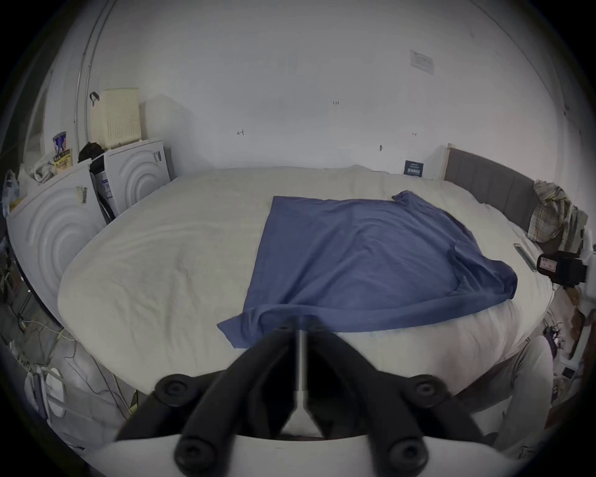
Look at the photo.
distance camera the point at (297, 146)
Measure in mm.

1097 mm

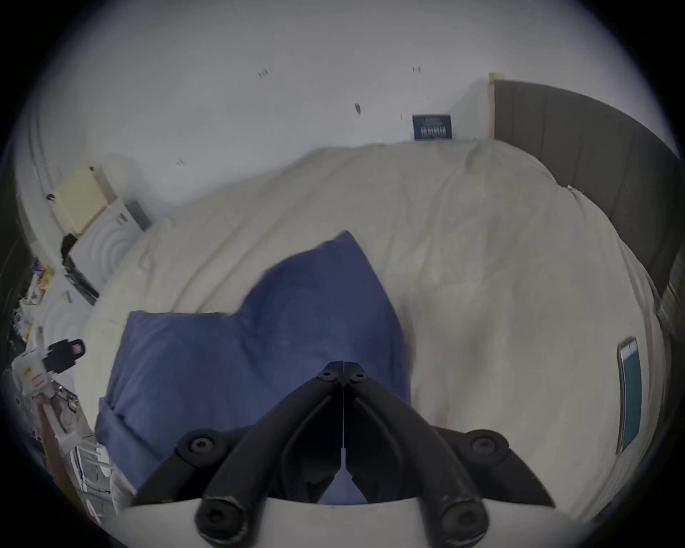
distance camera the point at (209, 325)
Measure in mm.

255 mm

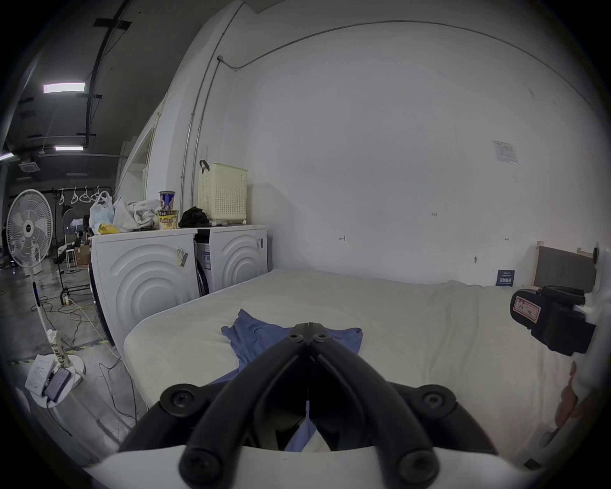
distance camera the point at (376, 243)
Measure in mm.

1192 mm

